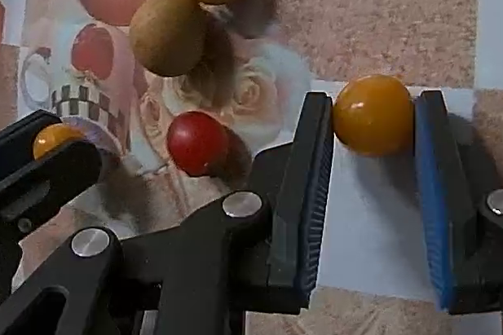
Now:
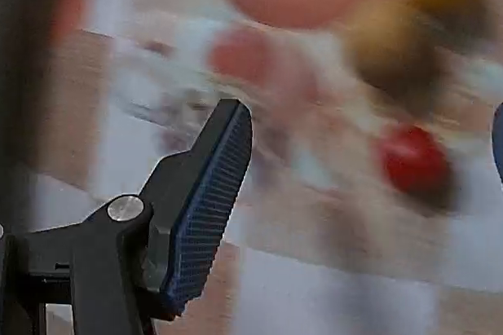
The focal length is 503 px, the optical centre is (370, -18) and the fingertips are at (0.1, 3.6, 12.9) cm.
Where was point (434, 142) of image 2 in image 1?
[223, 127]
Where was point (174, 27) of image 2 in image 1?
[52, 32]
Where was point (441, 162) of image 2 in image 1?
[229, 147]
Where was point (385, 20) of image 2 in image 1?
[142, 15]
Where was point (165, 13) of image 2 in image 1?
[47, 21]
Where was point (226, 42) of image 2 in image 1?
[82, 42]
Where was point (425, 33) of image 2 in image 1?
[213, 19]
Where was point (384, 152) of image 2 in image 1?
[170, 137]
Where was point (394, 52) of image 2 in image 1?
[147, 45]
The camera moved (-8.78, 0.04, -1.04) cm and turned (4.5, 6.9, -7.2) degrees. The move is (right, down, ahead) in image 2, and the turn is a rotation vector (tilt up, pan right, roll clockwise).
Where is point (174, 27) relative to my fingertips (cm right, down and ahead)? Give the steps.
In image 1: (52, 32)
Lens distortion: too large to triangulate
Estimated depth ≈ 17.4 cm
Right of the camera ≈ -7.2 cm
Down from the camera ≈ 1.6 cm
From the fingertips = (right, down, depth) − fingertips = (-7.2, 1.6, 17.4) − (0.1, 3.6, 12.9) = (-7.3, -2.0, 4.5) cm
Between the fingers? no
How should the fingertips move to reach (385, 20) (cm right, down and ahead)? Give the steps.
In image 1: (142, 15)
Lens distortion: large, but it has little effect on this depth
With the camera's turn undone = (142, 15) rotated by (-4.5, -6.9, 7.2) degrees = (58, 23)
Parallax in x = 58 − 385 = -327 px
Pixels from centre = 58 − 370 = -312 px
Depth = (focal length × move right − pixels from centre × move ahead) / parallax = (503 × (-8.78) − (-312) × (-1.04)) / (-327) = (-4416.34 − 324.48) / (-327) = -4740.82 / (-327) = 14.5 cm
Right of the camera = (x − centre x) × depth / focal length = (385 − 370) × 14.5 / 503 = 0.4 cm
Down from the camera = (y − centre y) × depth / focal length = (20 − (-18)) × 14.5 / 503 = 1.1 cm
From the fingertips = (right, down, depth) − fingertips = (0.4, 1.1, 14.5) − (0.1, 3.6, 12.9) = (0.3, -2.5, 1.6) cm
Between the fingers? no
